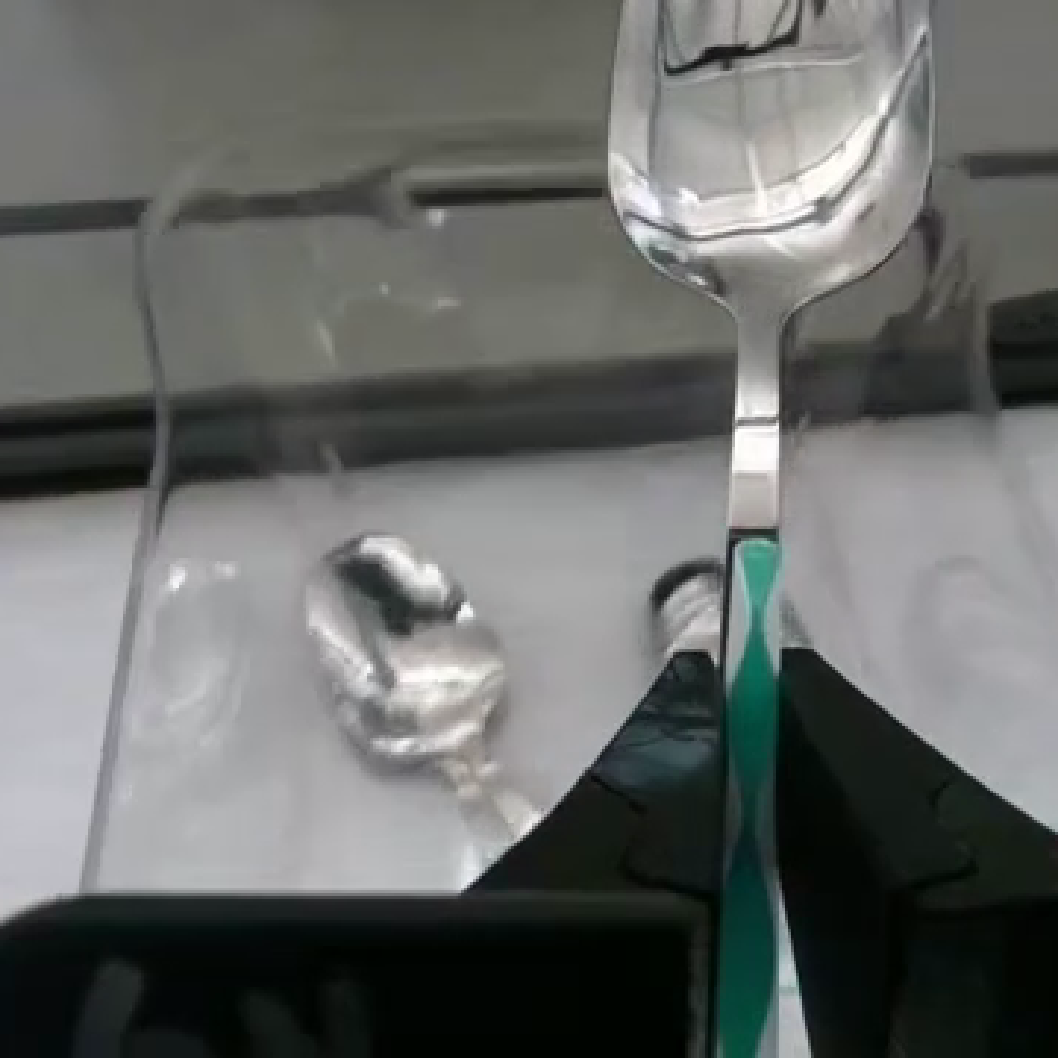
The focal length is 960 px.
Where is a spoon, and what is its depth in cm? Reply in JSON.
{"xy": [401, 633], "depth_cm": 23.2}
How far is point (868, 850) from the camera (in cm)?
6.3
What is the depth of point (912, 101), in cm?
11.5
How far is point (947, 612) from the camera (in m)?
0.27
